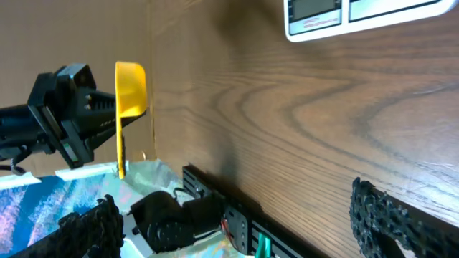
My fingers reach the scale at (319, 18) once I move 9.2 cm to the right, 7.4 cm up and 18.8 cm forward.
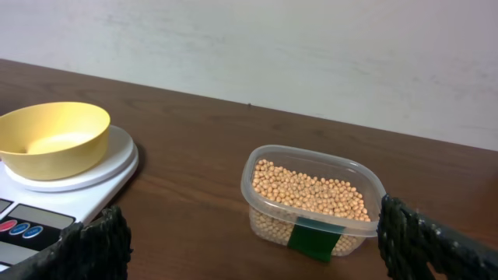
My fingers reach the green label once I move 7.0 cm to the right, 13.6 cm down and 12.3 cm forward.
